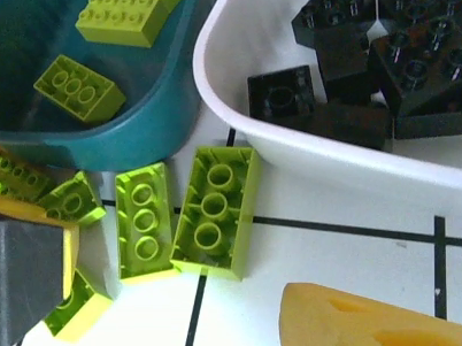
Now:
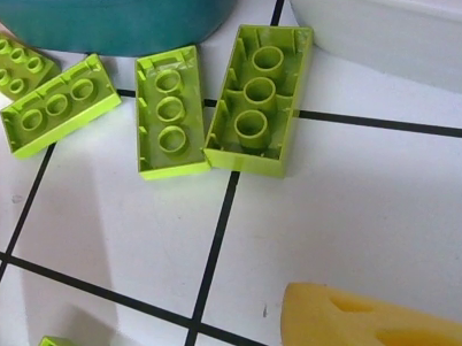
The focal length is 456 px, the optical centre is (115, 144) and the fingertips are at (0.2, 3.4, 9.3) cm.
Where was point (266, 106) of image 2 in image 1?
[220, 218]
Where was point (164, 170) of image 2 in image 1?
[142, 277]
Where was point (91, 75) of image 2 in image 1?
[79, 190]
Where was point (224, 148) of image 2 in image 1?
[187, 259]
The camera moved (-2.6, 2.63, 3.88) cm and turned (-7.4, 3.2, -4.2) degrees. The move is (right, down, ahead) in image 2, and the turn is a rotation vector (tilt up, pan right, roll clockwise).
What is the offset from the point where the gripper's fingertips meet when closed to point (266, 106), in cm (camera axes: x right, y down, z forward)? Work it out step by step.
In image 1: (220, 218)
Lens distortion: small
With the camera's turn undone = (220, 218) rotated by (7.4, -3.2, 4.2) degrees = (189, 164)
Shift in x = 189 - 266 = -77 px
Pixels from centre = 189 - 115 = 74 px
Depth = (focal length * move right - pixels from centre * move ahead) / shift = (456 * (-2.6) - 74 * 3.88) / (-77) = (-1185.6 - 287.12) / (-77) = -1472.72 / (-77) = 19.1 cm
Right of the camera = (x - centre x) * depth / focal length = (266 - 115) * 19.1 / 456 = 6.3 cm
Down from the camera = (y - centre y) * depth / focal length = (106 - 144) * 19.1 / 456 = -1.6 cm
Offset = (right, down, depth) - fingertips = (6.3, -1.6, 19.1) - (0.2, 3.4, 9.3) = (6.1, -5.0, 9.8) cm
Between the fingers? no
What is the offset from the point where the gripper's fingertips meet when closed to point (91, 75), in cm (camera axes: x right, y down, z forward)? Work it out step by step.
In image 1: (79, 190)
Lens distortion: small
With the camera's turn undone = (79, 190) rotated by (7.4, -3.2, 4.2) degrees = (52, 127)
Shift in y = 127 - 75 = 52 px
Pixels from centre = 127 - 144 = -17 px
Depth = (focal length * move down - pixels from centre * move ahead) / shift = (456 * 2.63 - (-17) * 3.88) / 52 = (1199.28 - (-65.96)) / 52 = 1265.24 / 52 = 24.3 cm
Right of the camera = (x - centre x) * depth / focal length = (91 - 115) * 24.3 / 456 = -1.3 cm
Down from the camera = (y - centre y) * depth / focal length = (75 - 144) * 24.3 / 456 = -3.7 cm
Offset = (right, down, depth) - fingertips = (-1.3, -3.7, 24.3) - (0.2, 3.4, 9.3) = (-1.5, -7.1, 15.0) cm
Between the fingers? no
